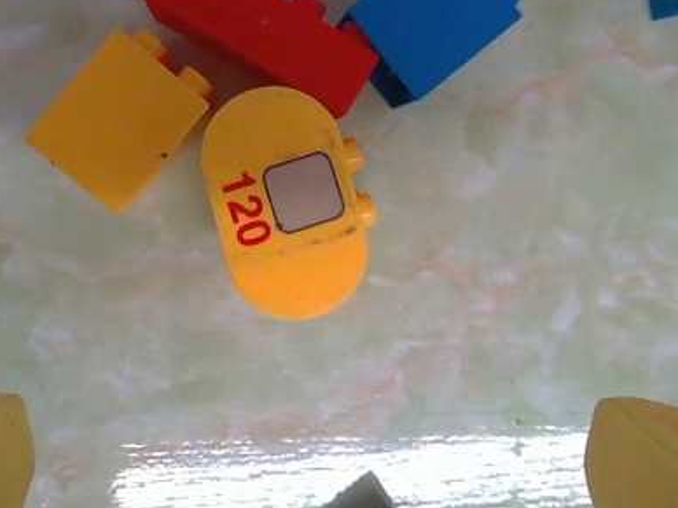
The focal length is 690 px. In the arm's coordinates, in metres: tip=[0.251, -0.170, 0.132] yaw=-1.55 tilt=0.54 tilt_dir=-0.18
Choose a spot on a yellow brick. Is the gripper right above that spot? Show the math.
Yellow brick: at (123, 114)
Going straight down, the gripper lands at: (269, 291)
Gap right in the picture ≈ -0.039 m
Gap up in the picture ≈ 0.047 m
Picture right, in the arm's axes = (cos(yaw), sin(yaw)) = (cos(-1.55), sin(-1.55)) = (0.021, -1.000)
Picture up, in the arm's axes = (-sin(yaw), cos(yaw)) = (1.000, 0.021)
Move = gap right × picture right + gap up × picture up = -0.039 × (0.021, -1.000) + 0.047 × (1.000, 0.021) = (0.046, 0.040) m
Goal = tip + move = (0.251, -0.170) + (0.046, 0.040) = (0.297, -0.130) m
Length of the move = √(0.046² + 0.040²) = 0.061 m
Lined up (within 0.02 m)? 0.061 ≥ 0.02, so no
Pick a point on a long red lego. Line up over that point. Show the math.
Long red lego: at (224, 7)
Going straight down, the gripper lands at: (269, 291)
Gap right in the picture ≈ -0.013 m
Gap up in the picture ≈ 0.075 m
Picture right, in the arm's axes = (cos(yaw), sin(yaw)) = (cos(-1.55), sin(-1.55)) = (0.021, -1.000)
Picture up, in the arm's axes = (-sin(yaw), cos(yaw)) = (1.000, 0.021)
Move = gap right × picture right + gap up × picture up = -0.013 × (0.021, -1.000) + 0.075 × (1.000, 0.021) = (0.075, 0.015) m
Goal = tip + move = (0.251, -0.170) + (0.075, 0.015) = (0.326, -0.155) m
Length of the move = √(0.075² + 0.015²) = 0.076 m
Lined up before moving (within 0.02 m)? 0.076 ≥ 0.02, so no
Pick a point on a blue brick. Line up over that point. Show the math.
Blue brick: at (437, 9)
Going straight down, the gripper lands at: (269, 291)
Gap right in the picture ≈ 0.045 m
Gap up in the picture ≈ 0.077 m
Picture right, in the arm's axes = (cos(yaw), sin(yaw)) = (cos(-1.55), sin(-1.55)) = (0.021, -1.000)
Picture up, in the arm's axes = (-sin(yaw), cos(yaw)) = (1.000, 0.021)
Move = gap right × picture right + gap up × picture up = 0.045 × (0.021, -1.000) + 0.077 × (1.000, 0.021) = (0.078, -0.043) m
Goal = tip + move = (0.251, -0.170) + (0.078, -0.043) = (0.329, -0.213) m
Length of the move = √(0.078² + (-0.043)²) = 0.089 m
Lined up before moving (within 0.02 m)? 0.089 ≥ 0.02, so no
